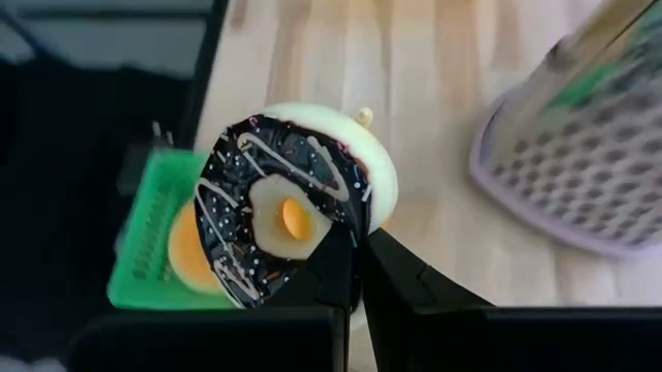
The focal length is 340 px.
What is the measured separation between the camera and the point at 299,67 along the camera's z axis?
355 millimetres

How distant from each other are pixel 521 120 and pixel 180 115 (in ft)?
1.007

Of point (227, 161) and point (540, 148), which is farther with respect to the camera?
point (540, 148)

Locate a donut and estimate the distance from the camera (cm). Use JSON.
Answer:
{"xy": [295, 211], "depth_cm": 10.7}

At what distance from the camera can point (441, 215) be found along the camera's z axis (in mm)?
289

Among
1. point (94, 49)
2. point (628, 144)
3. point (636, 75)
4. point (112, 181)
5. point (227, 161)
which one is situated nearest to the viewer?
point (227, 161)

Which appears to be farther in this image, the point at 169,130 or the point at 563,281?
the point at 169,130

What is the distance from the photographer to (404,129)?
0.320m

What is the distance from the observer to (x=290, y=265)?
110 mm

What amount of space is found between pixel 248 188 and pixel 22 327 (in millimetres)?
313

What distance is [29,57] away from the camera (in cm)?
39.3

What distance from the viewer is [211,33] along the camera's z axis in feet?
1.249

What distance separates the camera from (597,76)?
0.159 meters

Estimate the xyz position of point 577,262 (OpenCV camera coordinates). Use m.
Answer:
(0.199, 0.063, 0.267)

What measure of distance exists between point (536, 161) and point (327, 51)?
0.767 feet

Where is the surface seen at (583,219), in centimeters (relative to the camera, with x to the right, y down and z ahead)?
(18.4, 2.6, 24.1)

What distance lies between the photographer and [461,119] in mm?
319

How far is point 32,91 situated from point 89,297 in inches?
9.98
